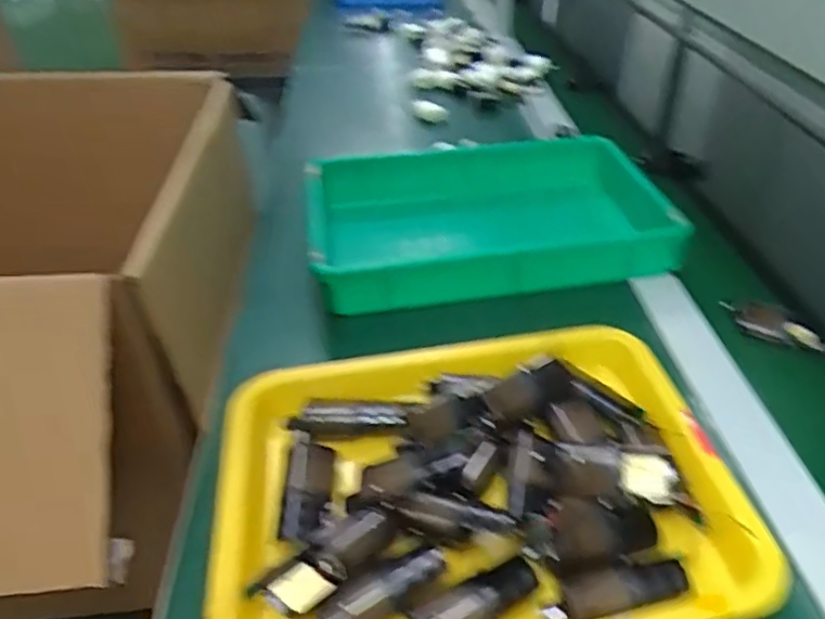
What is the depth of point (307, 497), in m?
0.427
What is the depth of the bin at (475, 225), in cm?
73.2
